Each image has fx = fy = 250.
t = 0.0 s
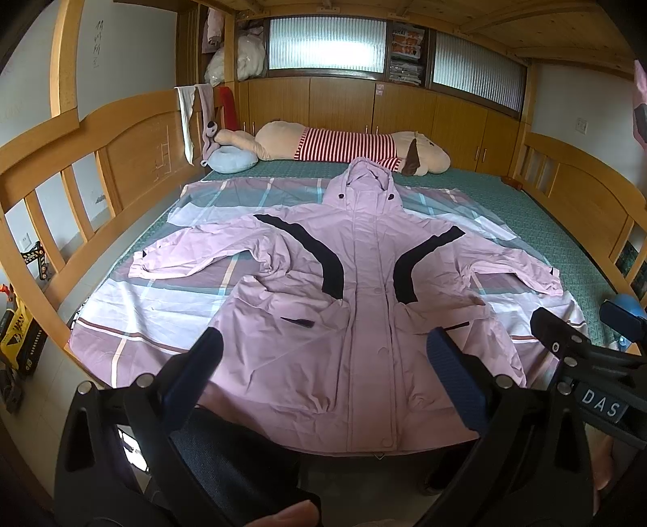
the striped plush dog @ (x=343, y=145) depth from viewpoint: 1.195 meters
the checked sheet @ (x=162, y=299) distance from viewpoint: 0.470 meters
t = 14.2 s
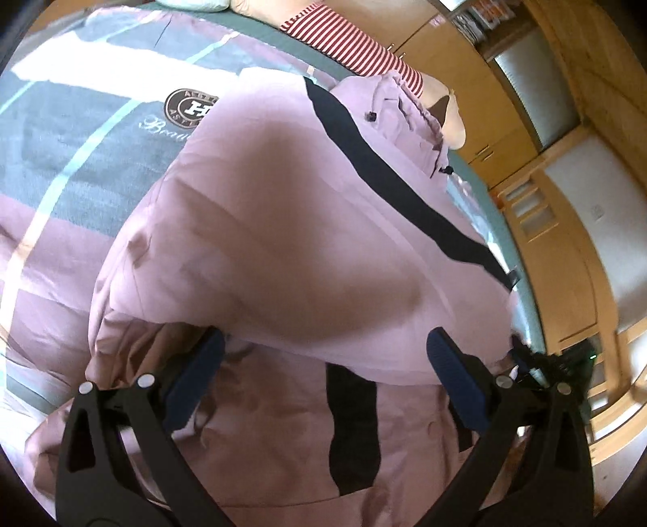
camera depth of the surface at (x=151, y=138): 0.157 meters
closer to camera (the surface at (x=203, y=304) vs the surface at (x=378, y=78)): the surface at (x=203, y=304)
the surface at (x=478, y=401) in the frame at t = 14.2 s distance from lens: 0.060 meters
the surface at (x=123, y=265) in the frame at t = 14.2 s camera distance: 0.080 meters
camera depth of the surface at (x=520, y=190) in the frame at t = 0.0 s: 1.228 meters
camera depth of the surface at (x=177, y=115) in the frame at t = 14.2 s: 0.181 meters
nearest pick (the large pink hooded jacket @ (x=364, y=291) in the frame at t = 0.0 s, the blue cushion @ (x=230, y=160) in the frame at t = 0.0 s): the large pink hooded jacket
